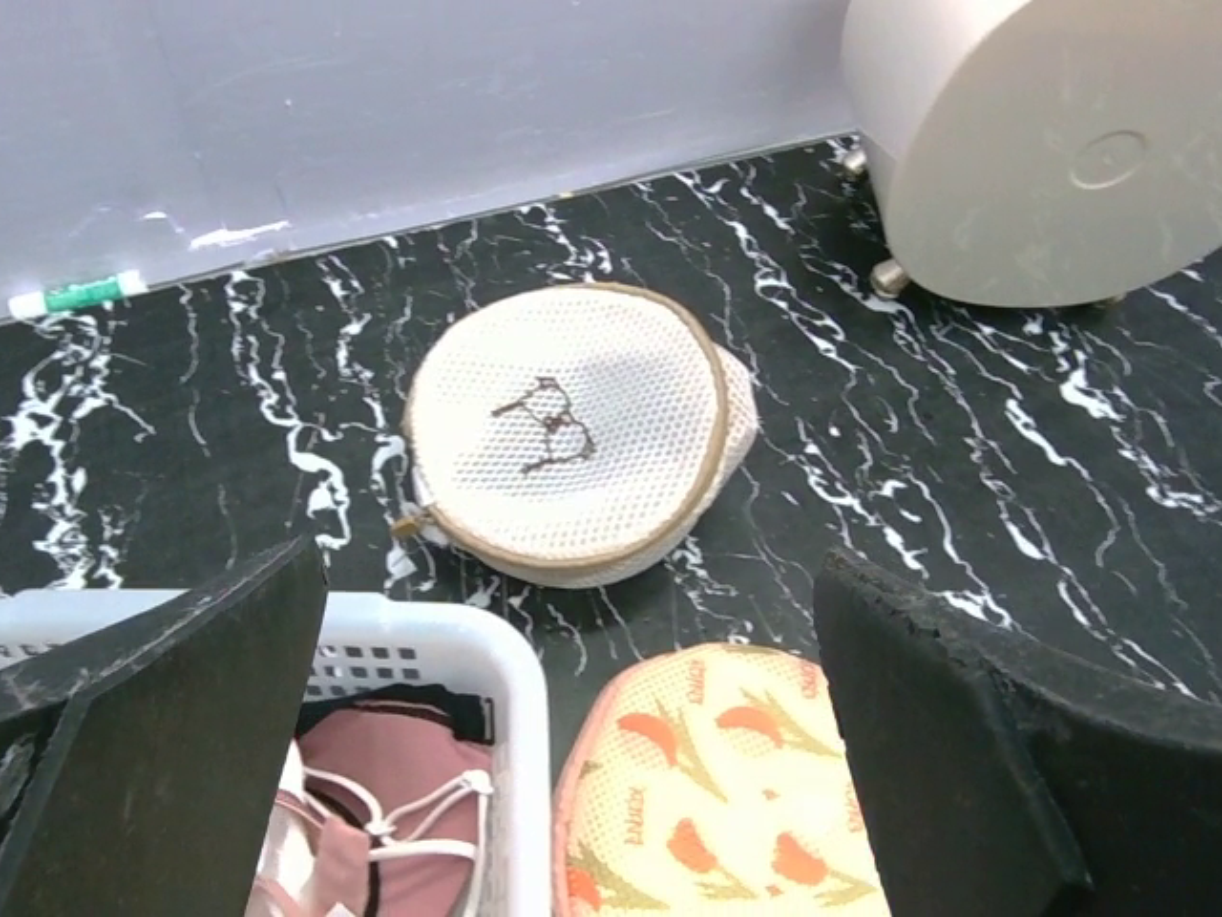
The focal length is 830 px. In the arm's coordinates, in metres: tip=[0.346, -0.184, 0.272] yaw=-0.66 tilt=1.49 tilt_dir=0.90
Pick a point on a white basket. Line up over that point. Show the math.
White basket: pixel (390, 640)
Going straight down, the gripper lands at: (542, 789)
Error right in the picture ≈ -0.059 m
Error up in the picture ≈ 0.054 m
Picture right, in the arm's axes = (cos(yaw), sin(yaw)) = (cos(-0.66), sin(-0.66)) = (0.790, -0.613)
Picture up, in the arm's axes = (-sin(yaw), cos(yaw)) = (0.613, 0.790)
Move = error right × picture right + error up × picture up = -0.059 × (0.790, -0.613) + 0.054 × (0.613, 0.790) = (-0.014, 0.079) m
New position = tip + move = (0.346, -0.184) + (-0.014, 0.079) = (0.332, -0.105) m
Distance to move = √((-0.014)² + 0.079²) = 0.080 m
Lined up to begin with (within 0.02 m)? 0.080 ≥ 0.02, so no
